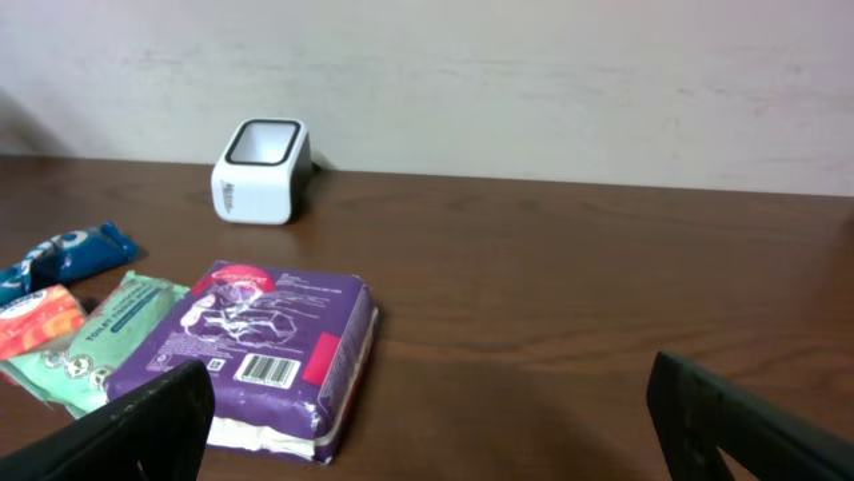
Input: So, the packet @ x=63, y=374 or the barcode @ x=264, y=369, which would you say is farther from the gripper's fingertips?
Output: the packet
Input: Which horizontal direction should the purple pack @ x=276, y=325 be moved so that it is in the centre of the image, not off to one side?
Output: right
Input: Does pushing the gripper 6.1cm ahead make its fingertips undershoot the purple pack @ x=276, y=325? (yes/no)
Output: yes
